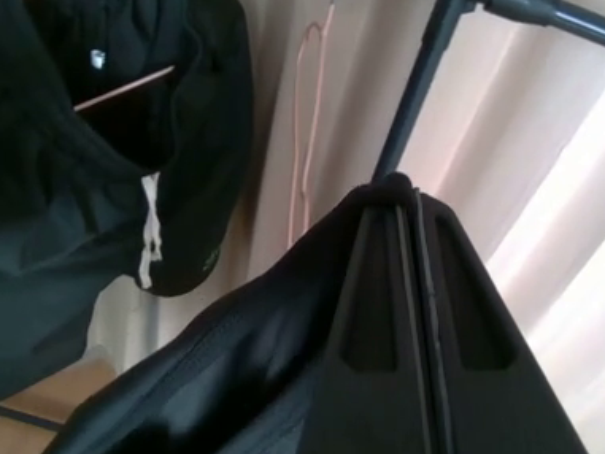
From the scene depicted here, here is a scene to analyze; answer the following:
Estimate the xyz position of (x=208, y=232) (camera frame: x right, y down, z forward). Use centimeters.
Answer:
(-13.0, 0.8, 75.3)

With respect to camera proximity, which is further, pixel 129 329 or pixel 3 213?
pixel 129 329

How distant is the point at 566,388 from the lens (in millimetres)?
1021

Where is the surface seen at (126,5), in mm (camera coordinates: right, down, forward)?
(-160, -204, 498)

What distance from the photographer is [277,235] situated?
912 millimetres

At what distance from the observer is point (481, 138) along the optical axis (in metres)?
0.755

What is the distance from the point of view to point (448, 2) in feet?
1.240

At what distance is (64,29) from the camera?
0.465 metres

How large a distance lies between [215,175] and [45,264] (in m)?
0.248

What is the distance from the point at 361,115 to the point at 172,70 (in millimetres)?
288

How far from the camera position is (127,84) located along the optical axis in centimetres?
53.8

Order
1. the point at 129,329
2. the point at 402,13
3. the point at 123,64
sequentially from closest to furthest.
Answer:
the point at 123,64 → the point at 402,13 → the point at 129,329

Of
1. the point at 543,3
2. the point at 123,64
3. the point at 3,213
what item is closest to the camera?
the point at 543,3

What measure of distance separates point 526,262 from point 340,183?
0.355m

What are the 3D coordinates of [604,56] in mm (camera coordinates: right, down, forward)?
(375, -214, 602)

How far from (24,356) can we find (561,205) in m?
0.741

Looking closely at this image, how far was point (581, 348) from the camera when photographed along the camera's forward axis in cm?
93.9

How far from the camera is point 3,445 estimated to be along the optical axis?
45.51 inches

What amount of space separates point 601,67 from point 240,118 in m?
0.463

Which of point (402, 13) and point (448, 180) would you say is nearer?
point (402, 13)

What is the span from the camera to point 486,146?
75.4cm

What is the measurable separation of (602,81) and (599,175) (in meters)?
0.157
